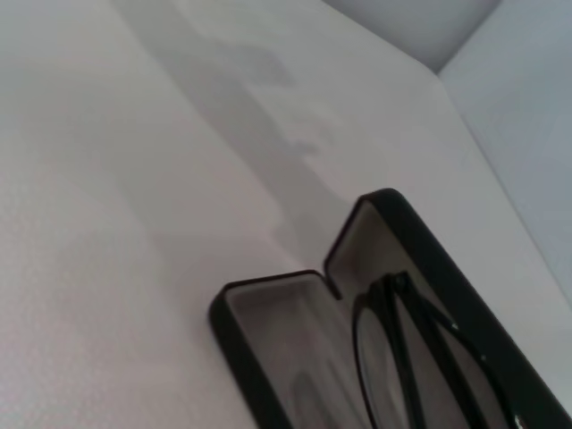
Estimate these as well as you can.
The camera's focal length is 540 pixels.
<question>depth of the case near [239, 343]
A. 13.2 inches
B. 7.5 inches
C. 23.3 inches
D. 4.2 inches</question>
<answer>B.</answer>
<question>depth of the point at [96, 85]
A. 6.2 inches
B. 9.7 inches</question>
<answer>B.</answer>
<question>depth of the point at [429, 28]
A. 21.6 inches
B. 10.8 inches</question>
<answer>A.</answer>
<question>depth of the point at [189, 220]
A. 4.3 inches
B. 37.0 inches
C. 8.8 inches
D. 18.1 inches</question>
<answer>C.</answer>
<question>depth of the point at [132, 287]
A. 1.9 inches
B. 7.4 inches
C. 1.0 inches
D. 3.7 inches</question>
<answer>B.</answer>
